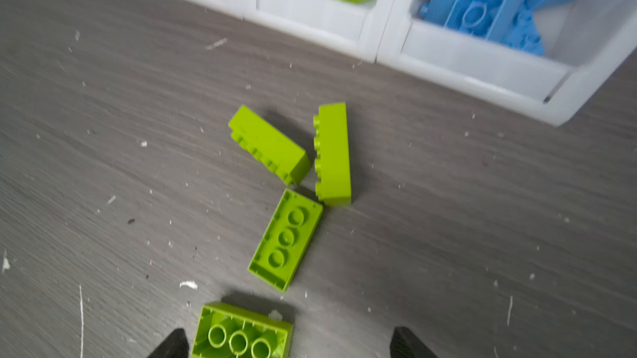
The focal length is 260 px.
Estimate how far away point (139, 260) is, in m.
0.229
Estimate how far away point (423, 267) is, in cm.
18.1
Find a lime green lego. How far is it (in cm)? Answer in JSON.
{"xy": [244, 342], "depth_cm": 18.1}
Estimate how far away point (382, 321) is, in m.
0.179
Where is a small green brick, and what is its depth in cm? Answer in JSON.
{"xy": [330, 123], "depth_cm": 18.4}
